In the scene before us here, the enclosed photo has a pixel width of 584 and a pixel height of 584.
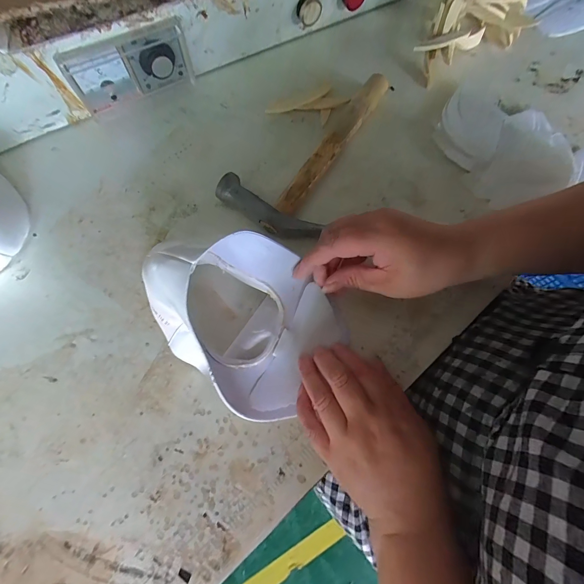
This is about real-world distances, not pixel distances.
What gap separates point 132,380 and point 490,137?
46.3 centimetres

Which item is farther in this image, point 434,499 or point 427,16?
point 427,16

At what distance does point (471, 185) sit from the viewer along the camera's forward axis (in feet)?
1.139

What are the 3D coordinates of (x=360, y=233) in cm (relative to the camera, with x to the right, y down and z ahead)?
(5.2, -4.4, 23.5)

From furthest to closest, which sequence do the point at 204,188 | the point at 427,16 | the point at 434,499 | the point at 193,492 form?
the point at 427,16 > the point at 204,188 > the point at 193,492 > the point at 434,499

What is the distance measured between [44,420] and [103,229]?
0.594 ft

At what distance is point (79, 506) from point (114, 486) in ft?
0.094

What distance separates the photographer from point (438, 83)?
0.386 m

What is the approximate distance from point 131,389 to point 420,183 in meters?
0.359

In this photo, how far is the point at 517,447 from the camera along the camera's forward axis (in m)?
0.176

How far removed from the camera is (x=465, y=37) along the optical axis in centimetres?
38.6

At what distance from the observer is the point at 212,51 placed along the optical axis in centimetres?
36.4

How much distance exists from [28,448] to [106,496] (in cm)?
7.7

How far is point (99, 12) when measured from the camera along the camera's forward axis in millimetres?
291

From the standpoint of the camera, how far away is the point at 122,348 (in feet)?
0.932

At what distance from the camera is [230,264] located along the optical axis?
261 millimetres

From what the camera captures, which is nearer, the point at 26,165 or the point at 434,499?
the point at 434,499

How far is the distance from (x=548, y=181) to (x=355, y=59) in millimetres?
273

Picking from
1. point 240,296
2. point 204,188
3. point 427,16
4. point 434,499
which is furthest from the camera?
point 427,16

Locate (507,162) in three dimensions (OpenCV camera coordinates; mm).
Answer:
(244, -147, 355)

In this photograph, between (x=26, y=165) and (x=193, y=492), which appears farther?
(x=26, y=165)

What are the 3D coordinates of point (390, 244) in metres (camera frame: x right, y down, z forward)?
(0.073, -0.035, 0.232)

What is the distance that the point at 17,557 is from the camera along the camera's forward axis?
23.4 centimetres
